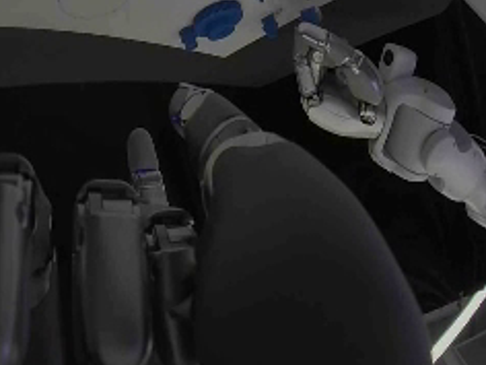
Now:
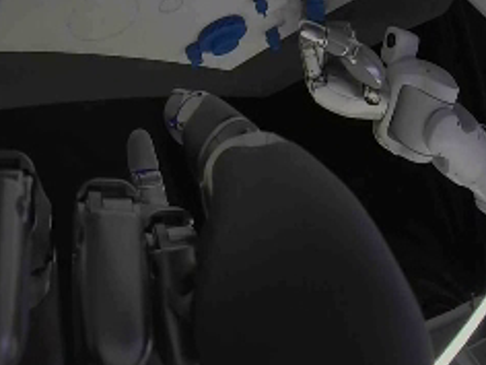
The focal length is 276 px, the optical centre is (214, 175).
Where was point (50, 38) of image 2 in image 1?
[41, 14]
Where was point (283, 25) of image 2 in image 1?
[280, 13]
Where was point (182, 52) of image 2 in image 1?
[176, 35]
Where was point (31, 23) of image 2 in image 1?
out of view
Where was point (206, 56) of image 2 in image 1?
[201, 41]
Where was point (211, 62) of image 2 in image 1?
[205, 48]
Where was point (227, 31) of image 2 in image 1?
[223, 16]
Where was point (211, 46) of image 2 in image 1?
[205, 30]
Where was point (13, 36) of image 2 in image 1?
[2, 10]
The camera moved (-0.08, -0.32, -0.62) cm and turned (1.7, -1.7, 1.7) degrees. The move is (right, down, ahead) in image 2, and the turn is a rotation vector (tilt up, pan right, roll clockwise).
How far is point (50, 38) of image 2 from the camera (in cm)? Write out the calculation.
In image 1: (41, 14)
Lens distortion: too large to triangulate
Depth by eye ≈ 20.0 cm
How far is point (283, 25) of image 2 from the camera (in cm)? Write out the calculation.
In image 1: (280, 13)
Lens distortion: too large to triangulate
Depth by eye ≈ 36.6 cm
